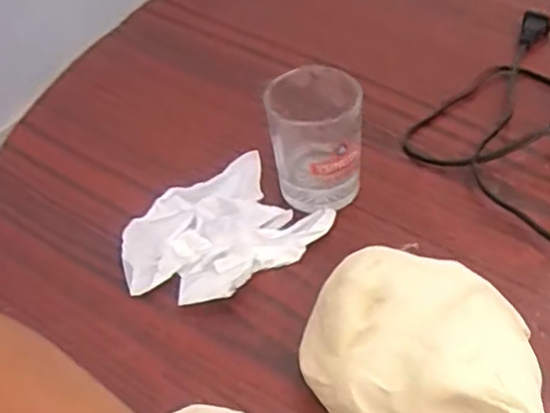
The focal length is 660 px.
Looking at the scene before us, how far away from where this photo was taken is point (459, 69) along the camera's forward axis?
661 millimetres

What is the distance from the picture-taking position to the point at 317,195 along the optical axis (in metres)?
0.49

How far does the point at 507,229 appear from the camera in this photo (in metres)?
0.47

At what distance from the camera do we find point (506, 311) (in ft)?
1.18

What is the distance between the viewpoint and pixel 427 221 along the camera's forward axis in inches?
19.00

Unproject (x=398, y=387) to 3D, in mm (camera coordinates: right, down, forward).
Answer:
(63, 93, 329)

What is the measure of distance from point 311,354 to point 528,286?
16.3 cm

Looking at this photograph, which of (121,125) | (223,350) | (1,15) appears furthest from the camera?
(1,15)

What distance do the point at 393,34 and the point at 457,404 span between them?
0.48 m

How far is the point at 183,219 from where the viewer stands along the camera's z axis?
1.624 feet

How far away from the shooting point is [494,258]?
17.64 inches

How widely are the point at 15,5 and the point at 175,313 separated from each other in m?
0.53

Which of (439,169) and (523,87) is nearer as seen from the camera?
(439,169)

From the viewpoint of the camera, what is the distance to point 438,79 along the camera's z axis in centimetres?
66.6

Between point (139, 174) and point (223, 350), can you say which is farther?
point (139, 174)

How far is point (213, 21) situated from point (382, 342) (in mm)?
471

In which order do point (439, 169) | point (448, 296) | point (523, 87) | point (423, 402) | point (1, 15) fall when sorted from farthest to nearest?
point (1, 15), point (523, 87), point (439, 169), point (448, 296), point (423, 402)

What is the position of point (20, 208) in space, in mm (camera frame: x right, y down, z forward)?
(-199, 5, 565)

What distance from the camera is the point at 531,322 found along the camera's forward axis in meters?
0.40

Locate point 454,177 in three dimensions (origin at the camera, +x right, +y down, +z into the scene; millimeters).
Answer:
(140, -23, 508)

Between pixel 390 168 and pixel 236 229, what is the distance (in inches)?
5.56

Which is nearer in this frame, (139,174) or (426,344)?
(426,344)

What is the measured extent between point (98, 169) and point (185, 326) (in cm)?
21.0
